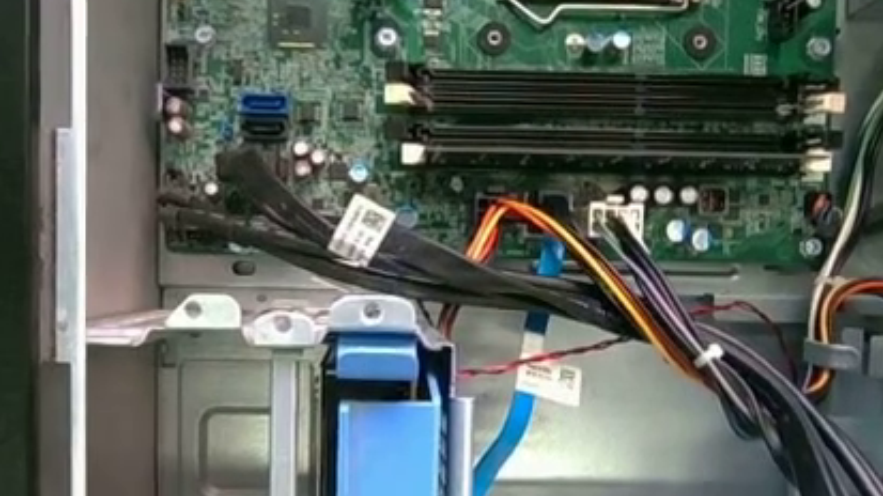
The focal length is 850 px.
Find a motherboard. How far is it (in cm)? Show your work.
Location: (450, 5)
Endpoints: (165, 32), (834, 32)
Apparent size = 834 - 165 = 669 px
True size ≈ 24.2 cm
Depth = focal length × true size / apparent size = 850 × 24.2 / 669 = 30.7 cm
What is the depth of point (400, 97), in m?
0.288
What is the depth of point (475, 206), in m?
0.290
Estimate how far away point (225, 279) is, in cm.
31.8
